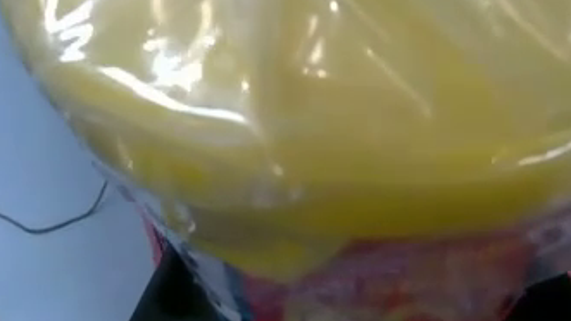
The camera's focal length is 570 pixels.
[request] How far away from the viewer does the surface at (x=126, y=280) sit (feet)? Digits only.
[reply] 4.1
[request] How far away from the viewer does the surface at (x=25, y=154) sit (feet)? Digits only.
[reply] 4.8
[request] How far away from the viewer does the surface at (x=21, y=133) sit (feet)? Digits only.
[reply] 5.0
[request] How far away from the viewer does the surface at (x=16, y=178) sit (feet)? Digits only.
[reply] 4.7
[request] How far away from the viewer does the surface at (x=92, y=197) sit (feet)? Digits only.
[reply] 4.5
